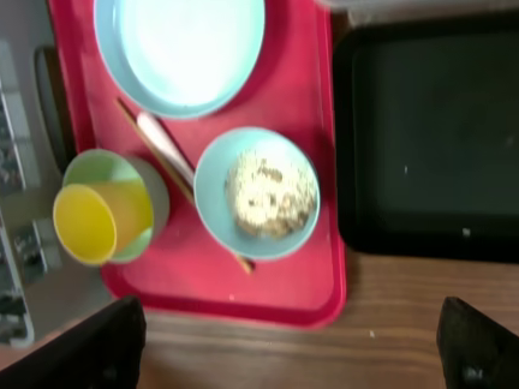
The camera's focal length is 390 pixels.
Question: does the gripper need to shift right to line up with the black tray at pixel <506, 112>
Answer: Yes

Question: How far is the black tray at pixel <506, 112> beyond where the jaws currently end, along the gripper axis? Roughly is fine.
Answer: 23 centimeters or so.

